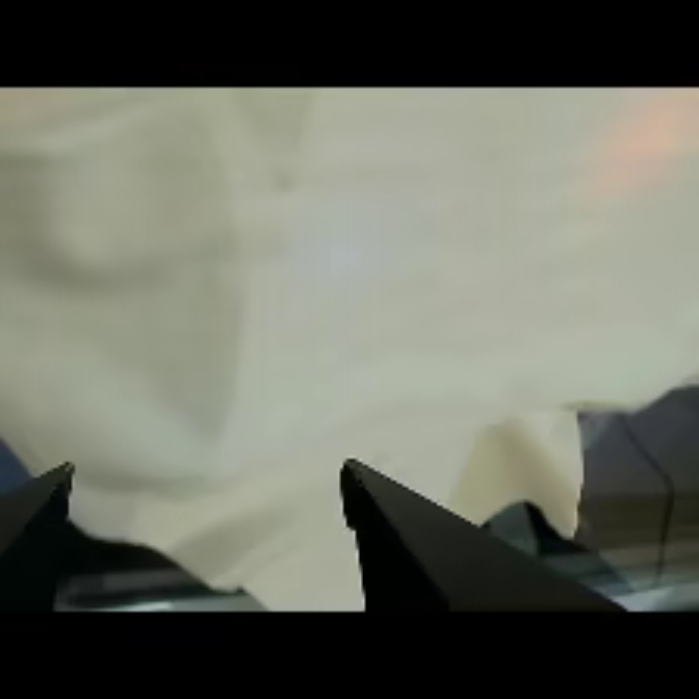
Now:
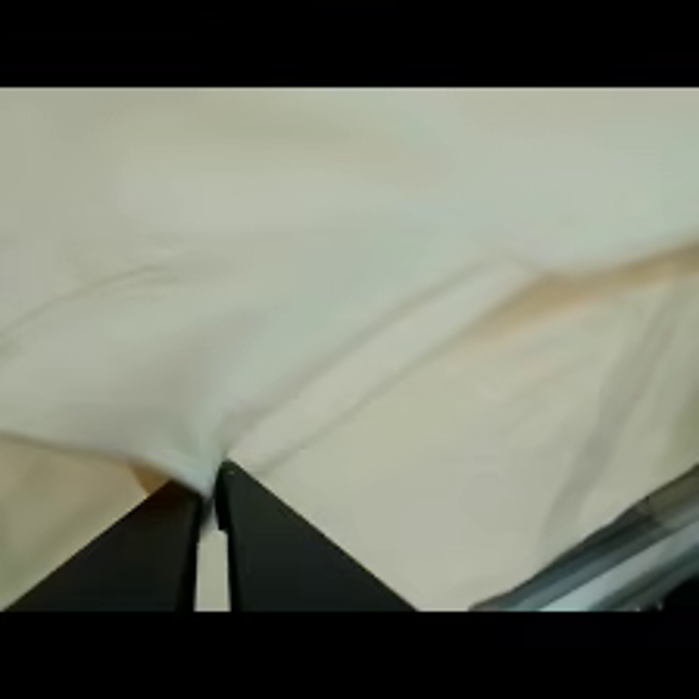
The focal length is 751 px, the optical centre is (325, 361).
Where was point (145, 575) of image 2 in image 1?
on the gripper
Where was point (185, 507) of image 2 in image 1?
on the gripper
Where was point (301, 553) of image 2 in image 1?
on the gripper
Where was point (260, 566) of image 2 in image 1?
on the gripper
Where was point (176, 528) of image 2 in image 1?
on the gripper
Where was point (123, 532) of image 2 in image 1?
on the gripper
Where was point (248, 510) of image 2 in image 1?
on the gripper
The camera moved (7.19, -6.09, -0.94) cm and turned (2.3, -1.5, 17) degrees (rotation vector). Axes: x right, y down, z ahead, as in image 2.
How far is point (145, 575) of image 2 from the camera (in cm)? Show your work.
In image 1: it moves with the camera, so can't triangulate
Depth ≈ 10.8 cm
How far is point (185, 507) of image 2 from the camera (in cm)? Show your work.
In image 1: it moves with the camera, so can't triangulate
Depth ≈ 13.5 cm
